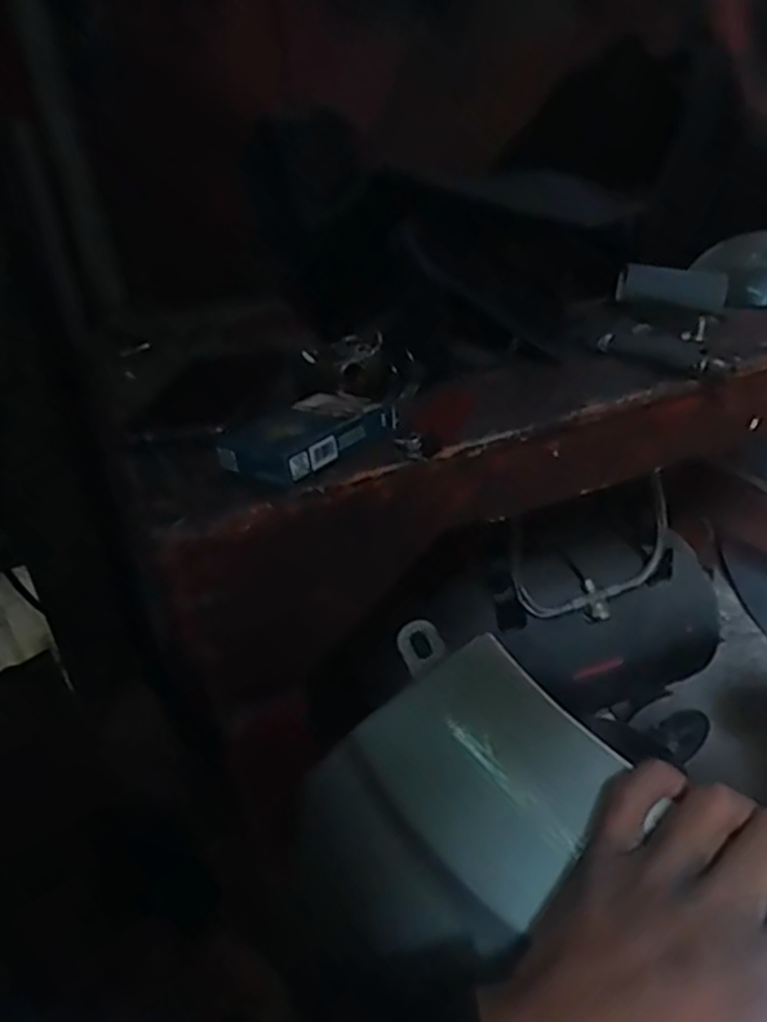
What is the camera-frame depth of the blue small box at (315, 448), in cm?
44.6
